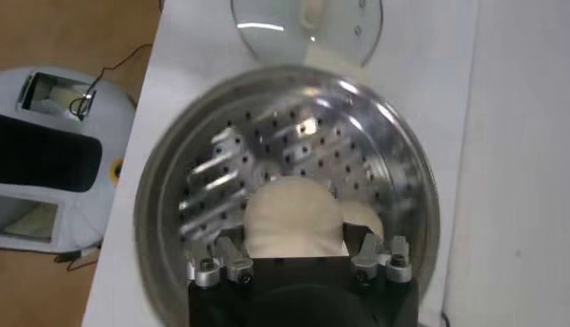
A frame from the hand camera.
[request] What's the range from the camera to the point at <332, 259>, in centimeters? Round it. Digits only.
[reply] 17
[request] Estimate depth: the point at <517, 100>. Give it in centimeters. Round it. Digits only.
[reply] 59
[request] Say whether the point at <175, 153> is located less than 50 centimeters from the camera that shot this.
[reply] yes
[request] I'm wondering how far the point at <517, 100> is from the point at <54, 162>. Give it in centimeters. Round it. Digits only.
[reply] 113
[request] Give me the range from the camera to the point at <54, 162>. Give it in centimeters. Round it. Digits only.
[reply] 80
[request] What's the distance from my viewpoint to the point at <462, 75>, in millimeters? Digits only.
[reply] 585
